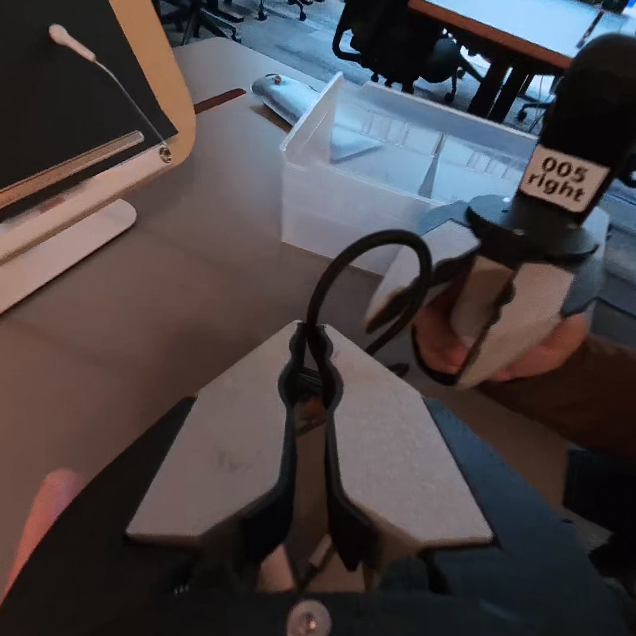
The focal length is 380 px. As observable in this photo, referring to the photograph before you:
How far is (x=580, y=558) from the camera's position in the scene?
2.26 inches

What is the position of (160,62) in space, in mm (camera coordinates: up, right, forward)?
(209, -133, 343)

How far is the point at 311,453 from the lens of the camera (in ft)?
0.892

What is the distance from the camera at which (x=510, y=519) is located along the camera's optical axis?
64 millimetres

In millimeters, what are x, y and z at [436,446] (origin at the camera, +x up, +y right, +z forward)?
(-29, 26, 79)

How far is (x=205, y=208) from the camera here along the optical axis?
44.0cm

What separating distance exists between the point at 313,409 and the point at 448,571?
0.245 meters

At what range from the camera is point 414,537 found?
0.060 metres

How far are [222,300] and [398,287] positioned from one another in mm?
220

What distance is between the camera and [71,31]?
0.282 metres

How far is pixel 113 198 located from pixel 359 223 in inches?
8.34

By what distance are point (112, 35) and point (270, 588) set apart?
40.3cm

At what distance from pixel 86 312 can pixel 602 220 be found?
2.312ft

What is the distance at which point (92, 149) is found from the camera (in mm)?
290

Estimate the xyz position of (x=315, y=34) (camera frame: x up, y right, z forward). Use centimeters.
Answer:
(225.3, -2.6, 338.3)

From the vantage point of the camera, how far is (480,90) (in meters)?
1.570

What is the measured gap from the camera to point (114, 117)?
0.306 meters
